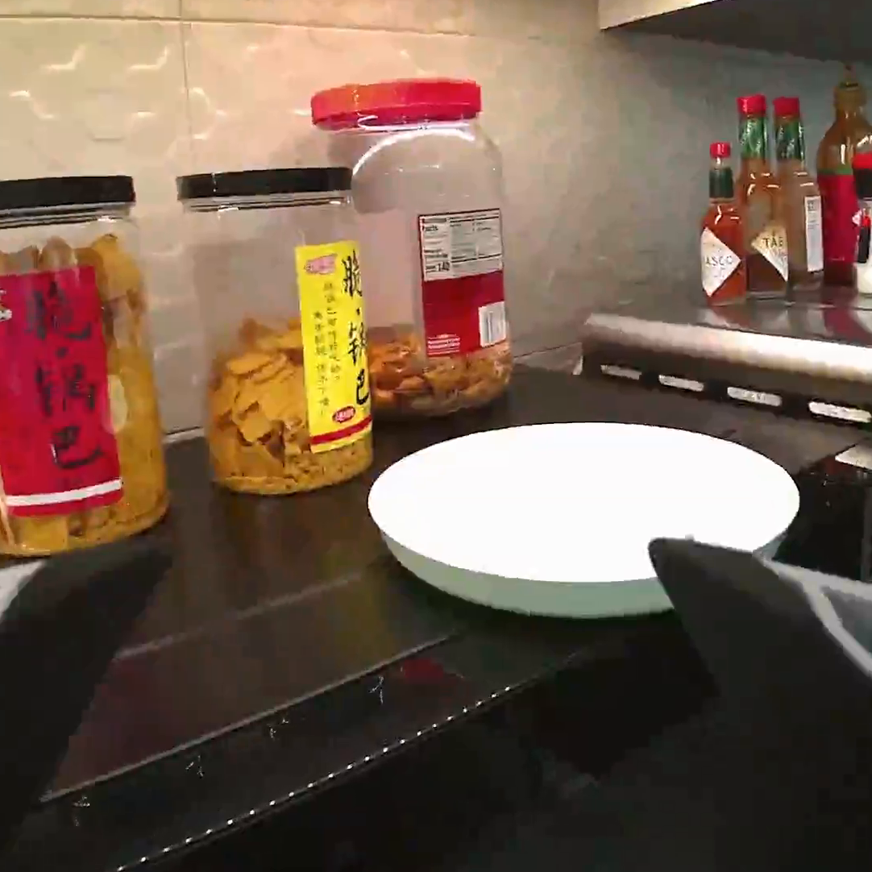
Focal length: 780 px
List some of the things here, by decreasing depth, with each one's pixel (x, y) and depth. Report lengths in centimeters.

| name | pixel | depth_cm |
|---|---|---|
| seasoning bottle | [799, 201] | 68.3 |
| seasoning bottle | [766, 252] | 66.6 |
| seasoning bottle | [721, 240] | 65.2 |
| plastic jar with red lid | [427, 190] | 51.4 |
| snack jar with black lid | [274, 255] | 40.1 |
| white plate | [554, 519] | 36.5 |

